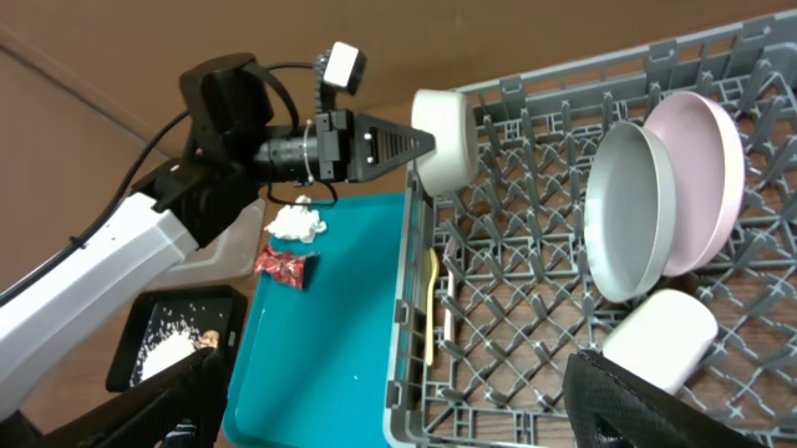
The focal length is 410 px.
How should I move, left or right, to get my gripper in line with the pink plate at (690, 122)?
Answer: right
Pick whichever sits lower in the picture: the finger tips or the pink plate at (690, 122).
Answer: the finger tips
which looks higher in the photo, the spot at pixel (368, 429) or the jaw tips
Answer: the jaw tips
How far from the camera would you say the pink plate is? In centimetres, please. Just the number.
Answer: 39.4
